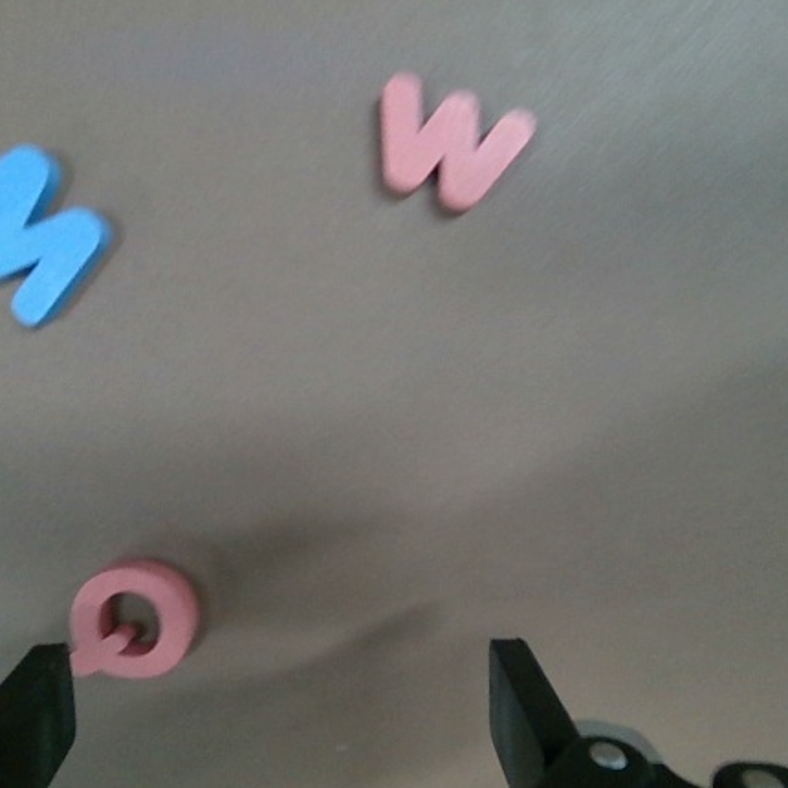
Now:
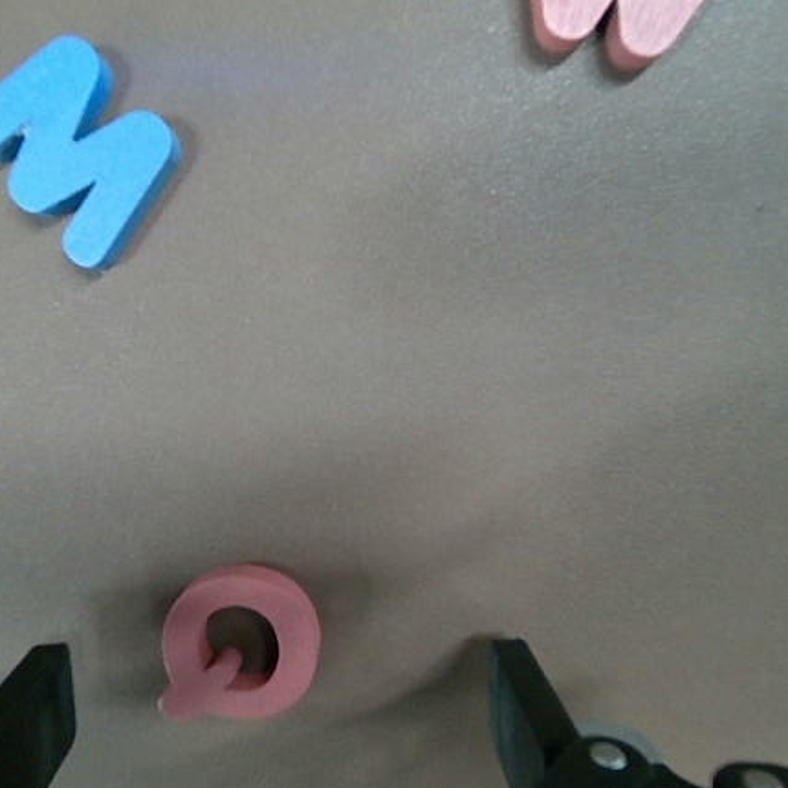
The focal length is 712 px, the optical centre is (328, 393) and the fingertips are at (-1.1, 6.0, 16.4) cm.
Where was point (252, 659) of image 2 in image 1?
[144, 632]
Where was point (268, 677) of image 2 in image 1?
[154, 645]
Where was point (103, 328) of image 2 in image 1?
[43, 367]
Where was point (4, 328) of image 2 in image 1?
out of view
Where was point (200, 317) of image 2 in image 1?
[120, 364]
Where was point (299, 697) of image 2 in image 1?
[175, 663]
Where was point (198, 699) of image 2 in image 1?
[97, 660]
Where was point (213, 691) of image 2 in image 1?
[109, 655]
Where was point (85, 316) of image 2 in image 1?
[29, 356]
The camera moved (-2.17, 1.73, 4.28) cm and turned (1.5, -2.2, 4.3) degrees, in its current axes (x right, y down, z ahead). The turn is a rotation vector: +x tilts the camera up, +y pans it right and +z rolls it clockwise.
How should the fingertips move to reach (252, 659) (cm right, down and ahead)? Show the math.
In image 1: (144, 632)
Lens distortion: small
Without the rotation = (144, 632) rotated by (-1.5, 2.2, -4.3) degrees = (190, 663)
Parallax in x = 190 − 252 = -62 px
Pixels from centre = 190 − 328 = -138 px
Depth = (focal length × move right − pixels from centre × move ahead) ÷ parallax = (712 × (-2.17) − (-138) × 4.28) ÷ (-62) = (-1545.04 − (-590.64)) ÷ (-62) = -954.4 ÷ (-62) = 15.4 cm
Right of the camera = (x − centre x) × depth ÷ focal length = (252 − 328) × 15.4 ÷ 712 = -1.6 cm
Down from the camera = (y − centre y) × depth ÷ focal length = (659 − 393) × 15.4 ÷ 712 = 5.8 cm
From the fingertips = (right, down, depth) − fingertips = (-1.6, 5.8, 15.4) − (-1.1, 6.0, 16.4) = (-0.5, -0.2, -1.0) cm
Between the fingers? yes
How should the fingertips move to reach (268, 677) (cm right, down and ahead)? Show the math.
In image 1: (154, 645)
Lens distortion: small
Without the rotation = (154, 645) rotated by (-1.5, 2.2, -4.3) degrees = (201, 675)
Parallax in x = 201 − 268 = -67 px
Pixels from centre = 201 − 328 = -127 px
Depth = (focal length × move right − pixels from centre × move ahead) ÷ parallax = (712 × (-2.17) − (-127) × 4.28) ÷ (-67) = (-1545.04 − (-543.56)) ÷ (-67) = -1001.48 ÷ (-67) = 14.9 cm
Right of the camera = (x − centre x) × depth ÷ focal length = (268 − 328) × 14.9 ÷ 712 = -1.3 cm
Down from the camera = (y − centre y) × depth ÷ focal length = (677 − 393) × 14.9 ÷ 712 = 5.9 cm
From the fingertips = (right, down, depth) − fingertips = (-1.3, 5.9, 14.9) − (-1.1, 6.0, 16.4) = (-0.2, -0.1, -1.5) cm
Between the fingers? yes
